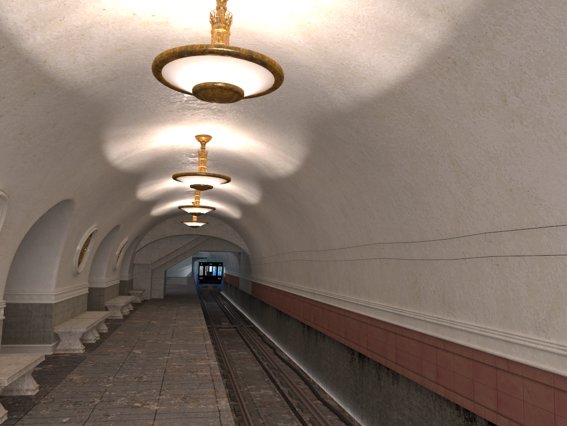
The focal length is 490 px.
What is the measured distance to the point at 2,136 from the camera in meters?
4.90

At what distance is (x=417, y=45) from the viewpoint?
3.92 meters

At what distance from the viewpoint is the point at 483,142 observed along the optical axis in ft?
13.9

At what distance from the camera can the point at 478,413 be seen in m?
5.15

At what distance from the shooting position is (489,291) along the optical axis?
16.3ft

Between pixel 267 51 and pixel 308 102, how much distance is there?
3.61 feet

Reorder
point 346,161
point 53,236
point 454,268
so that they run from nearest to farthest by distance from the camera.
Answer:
point 454,268
point 346,161
point 53,236

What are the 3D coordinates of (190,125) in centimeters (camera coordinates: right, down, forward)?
(-149, -140, 787)

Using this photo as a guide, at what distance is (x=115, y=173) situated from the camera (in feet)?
30.5

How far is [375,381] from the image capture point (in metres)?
8.21

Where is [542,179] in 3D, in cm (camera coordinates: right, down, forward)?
(204, -26, 386)

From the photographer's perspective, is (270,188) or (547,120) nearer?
(547,120)

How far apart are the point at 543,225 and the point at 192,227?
14824 millimetres

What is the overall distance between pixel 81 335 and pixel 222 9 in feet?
26.1

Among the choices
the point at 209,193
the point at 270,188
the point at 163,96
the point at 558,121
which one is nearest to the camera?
the point at 558,121

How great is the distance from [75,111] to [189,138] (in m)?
3.14

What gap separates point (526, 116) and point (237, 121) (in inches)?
184

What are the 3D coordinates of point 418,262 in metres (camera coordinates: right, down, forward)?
(1.77, 0.64, 6.40)

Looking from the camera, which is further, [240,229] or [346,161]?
[240,229]

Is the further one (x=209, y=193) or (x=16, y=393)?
(x=209, y=193)

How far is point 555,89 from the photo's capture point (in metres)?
3.29

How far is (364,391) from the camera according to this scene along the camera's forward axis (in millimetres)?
8693

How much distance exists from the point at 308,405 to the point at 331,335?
59.7 inches
